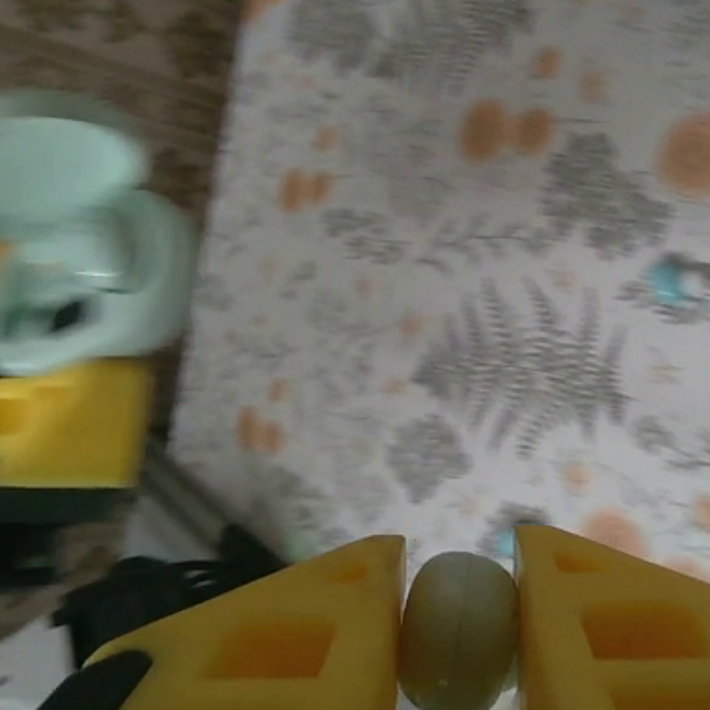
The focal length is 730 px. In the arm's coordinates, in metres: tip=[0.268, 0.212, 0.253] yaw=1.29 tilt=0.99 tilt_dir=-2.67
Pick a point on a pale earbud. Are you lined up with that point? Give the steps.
Pale earbud: pixel (459, 641)
Spot straight below the gripper: (458, 563)
Offset right in the image ≈ 0.008 m
Offset up in the image ≈ -0.006 m
Image right, in the arm's axes = (cos(yaw), sin(yaw)) = (cos(1.29), sin(1.29)) = (0.277, 0.961)
Image up, in the arm's axes = (-sin(yaw), cos(yaw)) = (-0.961, 0.277)
Move = offset right × image right + offset up × image up = 0.008 × (0.277, 0.961) + (-0.006) × (-0.961, 0.277) = (0.008, 0.006) m
New position = tip + move = (0.268, 0.212) + (0.008, 0.006) = (0.276, 0.218) m
Length of the move = √(0.008² + 0.006²) = 0.010 m
Lined up (within 0.02 m)? 0.010 < 0.02, so yes
